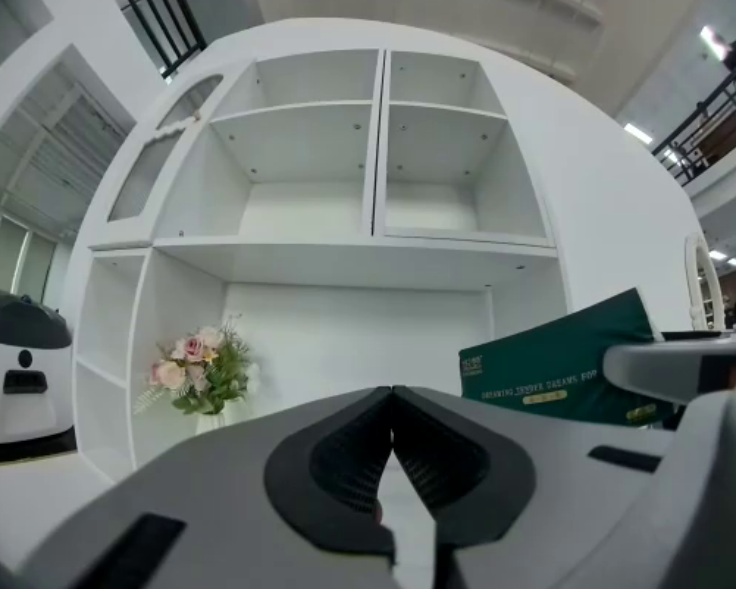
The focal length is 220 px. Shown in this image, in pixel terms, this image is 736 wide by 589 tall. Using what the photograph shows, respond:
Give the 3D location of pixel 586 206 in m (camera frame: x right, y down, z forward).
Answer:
(0.753, -0.299, 0.526)

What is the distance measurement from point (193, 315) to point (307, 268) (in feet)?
0.963

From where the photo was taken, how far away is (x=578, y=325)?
4.39 inches

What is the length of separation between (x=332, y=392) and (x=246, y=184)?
0.619m

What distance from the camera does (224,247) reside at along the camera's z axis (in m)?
0.321

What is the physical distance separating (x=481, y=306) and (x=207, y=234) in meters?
0.678

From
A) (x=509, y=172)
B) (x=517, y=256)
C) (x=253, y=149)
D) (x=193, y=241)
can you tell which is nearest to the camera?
(x=517, y=256)

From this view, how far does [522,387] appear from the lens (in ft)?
0.451

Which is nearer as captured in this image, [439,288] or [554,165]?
[439,288]

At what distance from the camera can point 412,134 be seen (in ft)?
1.373

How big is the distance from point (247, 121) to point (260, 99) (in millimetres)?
292

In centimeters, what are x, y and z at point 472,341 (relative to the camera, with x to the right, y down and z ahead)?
(24.3, 11.3, 48.4)

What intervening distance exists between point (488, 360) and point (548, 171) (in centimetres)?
80.9

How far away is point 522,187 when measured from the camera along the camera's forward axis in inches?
12.80

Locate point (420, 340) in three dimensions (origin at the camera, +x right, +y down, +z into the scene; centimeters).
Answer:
(12.0, 10.5, 49.4)

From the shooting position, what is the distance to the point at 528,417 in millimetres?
64

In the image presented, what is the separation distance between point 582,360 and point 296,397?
0.525m

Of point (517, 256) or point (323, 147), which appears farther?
point (323, 147)

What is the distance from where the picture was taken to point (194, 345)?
12.05 inches

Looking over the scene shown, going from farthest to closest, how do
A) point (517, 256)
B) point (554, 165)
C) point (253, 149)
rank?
point (554, 165)
point (253, 149)
point (517, 256)

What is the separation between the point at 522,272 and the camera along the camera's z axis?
0.344 metres

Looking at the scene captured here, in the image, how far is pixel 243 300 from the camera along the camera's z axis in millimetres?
543

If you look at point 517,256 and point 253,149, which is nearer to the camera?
point 517,256
